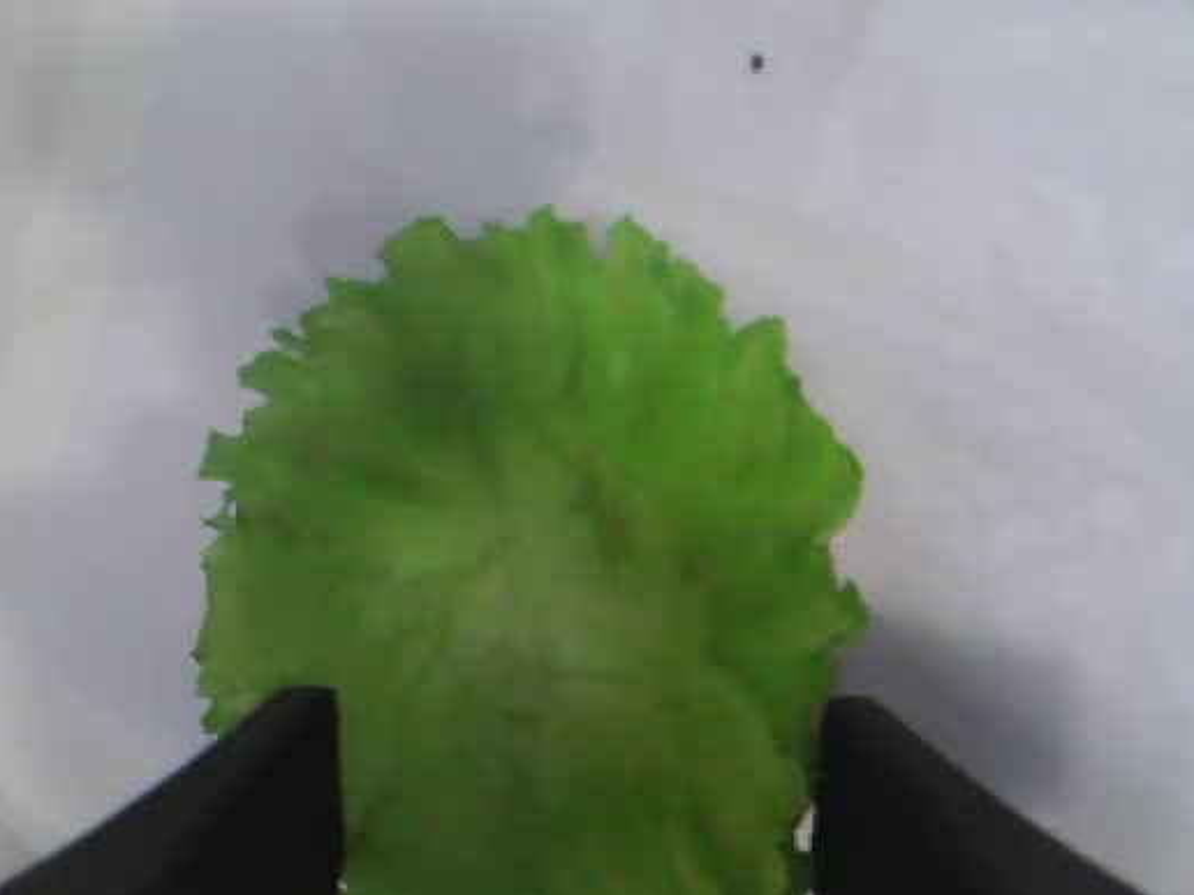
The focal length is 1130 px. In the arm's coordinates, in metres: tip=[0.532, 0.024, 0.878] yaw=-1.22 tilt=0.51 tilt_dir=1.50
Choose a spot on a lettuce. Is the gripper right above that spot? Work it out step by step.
Lettuce: at (537, 498)
Going straight down, the gripper lands at: (672, 689)
Gap right in the picture ≈ -0.022 m
Gap up in the picture ≈ 0.022 m
Picture right, in the arm's axes = (cos(yaw), sin(yaw)) = (cos(-1.22), sin(-1.22)) = (0.344, -0.939)
Picture up, in the arm's axes = (-sin(yaw), cos(yaw)) = (0.939, 0.344)
Move = gap right · picture right + gap up · picture up = -0.022 · (0.344, -0.939) + 0.022 · (0.939, 0.344) = (0.013, 0.028) m
New position = tip + move = (0.532, 0.024) + (0.013, 0.028) = (0.545, 0.052) m
Length of the move = √(0.013² + 0.028²) = 0.031 m
Lined up (within 0.02 m)? 0.031 ≥ 0.02, so no
